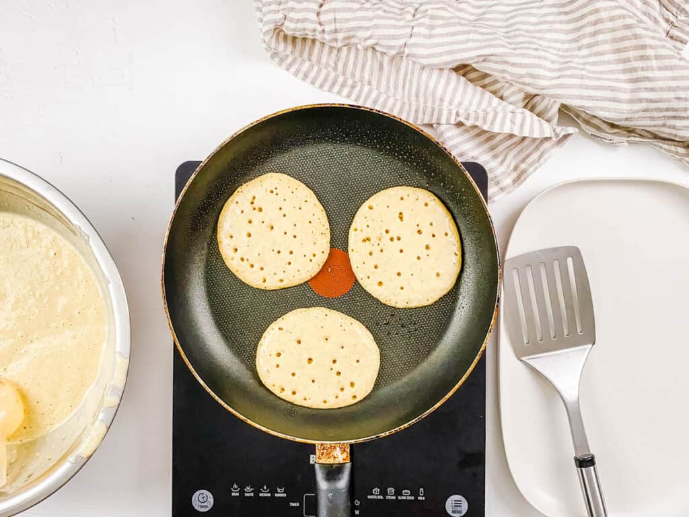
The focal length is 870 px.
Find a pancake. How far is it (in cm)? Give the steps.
Location: (318, 359)
Edges: (256, 351), (379, 366)
Span in the image = √((379 - 256)² + (366 - 351)²) = 124 px
True span ≈ 10.7 cm
Depth = focal length · true span / span in the image = 870 · 10.7 / 124 = 75.1 cm
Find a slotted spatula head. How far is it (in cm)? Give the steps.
Location: (548, 301)
Edges: (547, 352), (548, 248)
Span in the image = √((548 - 547)² + (352 - 248)²) = 104 px
True span ≈ 8.9 cm
Depth = focal length · true span / span in the image = 870 · 8.9 / 104 = 74.5 cm
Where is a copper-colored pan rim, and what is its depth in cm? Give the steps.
Location: (359, 439)
Edges: (284, 436), (381, 111)
Span in the image = √((381 - 284)² + (436 - 111)²) = 339 px
True span ≈ 27.3 cm
Depth = focal length · true span / span in the image = 870 · 27.3 / 339 = 70.1 cm
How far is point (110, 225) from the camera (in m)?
0.761
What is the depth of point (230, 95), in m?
0.770
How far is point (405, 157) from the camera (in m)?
0.754
